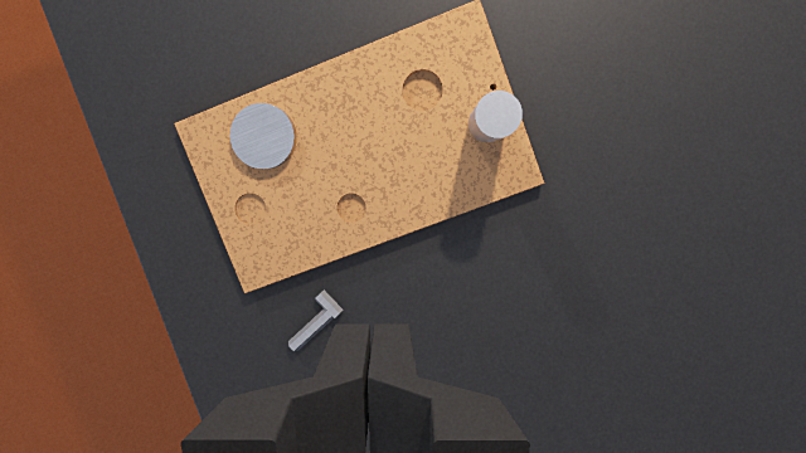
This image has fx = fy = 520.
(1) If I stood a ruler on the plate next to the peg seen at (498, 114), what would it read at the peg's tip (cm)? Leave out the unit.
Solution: 6.0
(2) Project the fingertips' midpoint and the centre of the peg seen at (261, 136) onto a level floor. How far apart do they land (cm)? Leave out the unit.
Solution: 11.9
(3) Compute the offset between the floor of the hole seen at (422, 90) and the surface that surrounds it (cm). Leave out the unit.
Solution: 0.6
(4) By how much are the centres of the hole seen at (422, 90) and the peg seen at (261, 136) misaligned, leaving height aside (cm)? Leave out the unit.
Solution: 10.8
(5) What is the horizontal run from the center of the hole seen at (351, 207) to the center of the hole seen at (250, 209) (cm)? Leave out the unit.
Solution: 6.9
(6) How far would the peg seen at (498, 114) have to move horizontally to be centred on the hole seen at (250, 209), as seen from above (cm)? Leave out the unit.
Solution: 16.7
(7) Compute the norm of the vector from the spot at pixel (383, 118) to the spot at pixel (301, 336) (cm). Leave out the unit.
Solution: 15.9
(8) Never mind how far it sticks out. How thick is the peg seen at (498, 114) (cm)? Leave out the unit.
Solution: 2.5
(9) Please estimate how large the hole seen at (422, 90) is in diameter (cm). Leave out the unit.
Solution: 2.6
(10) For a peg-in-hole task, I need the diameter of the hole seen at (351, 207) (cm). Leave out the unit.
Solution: 2.0
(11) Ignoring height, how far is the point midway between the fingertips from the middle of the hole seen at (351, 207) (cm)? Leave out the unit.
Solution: 4.6
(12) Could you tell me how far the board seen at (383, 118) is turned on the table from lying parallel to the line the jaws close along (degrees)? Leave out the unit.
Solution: 21
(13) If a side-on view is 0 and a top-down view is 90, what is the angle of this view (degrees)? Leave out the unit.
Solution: 82
